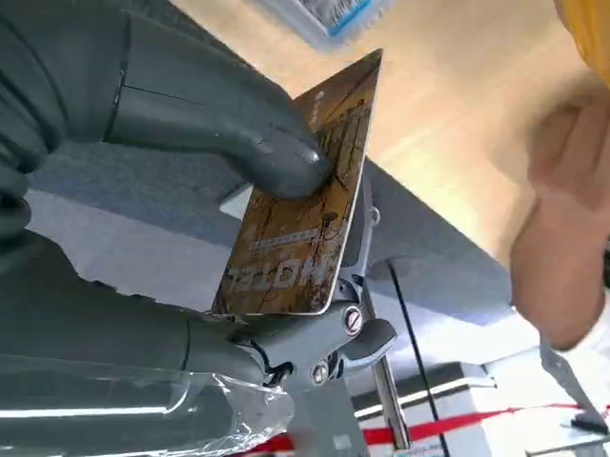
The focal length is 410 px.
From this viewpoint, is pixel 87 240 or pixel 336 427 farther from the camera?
pixel 87 240

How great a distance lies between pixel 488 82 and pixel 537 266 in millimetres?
241

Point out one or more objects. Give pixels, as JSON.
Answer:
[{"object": "card", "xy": [301, 204]}]

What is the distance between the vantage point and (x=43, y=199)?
1.365m

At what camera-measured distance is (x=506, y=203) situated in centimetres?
38.0

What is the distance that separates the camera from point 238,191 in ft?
4.932

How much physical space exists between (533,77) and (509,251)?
258 mm

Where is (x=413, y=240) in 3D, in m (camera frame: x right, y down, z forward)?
(0.527, 0.058, 2.002)

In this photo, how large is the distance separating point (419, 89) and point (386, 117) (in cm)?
2.6

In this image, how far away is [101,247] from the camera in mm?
1647

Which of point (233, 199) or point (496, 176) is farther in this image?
point (233, 199)

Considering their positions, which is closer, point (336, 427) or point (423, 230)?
point (336, 427)

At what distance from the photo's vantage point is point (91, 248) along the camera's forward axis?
1649 mm

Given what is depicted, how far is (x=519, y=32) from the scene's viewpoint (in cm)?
22.8

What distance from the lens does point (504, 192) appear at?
365mm

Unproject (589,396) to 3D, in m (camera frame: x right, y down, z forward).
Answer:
(1.805, 1.068, 2.558)

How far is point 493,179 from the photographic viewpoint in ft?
1.129

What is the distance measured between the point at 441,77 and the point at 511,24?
0.143 ft
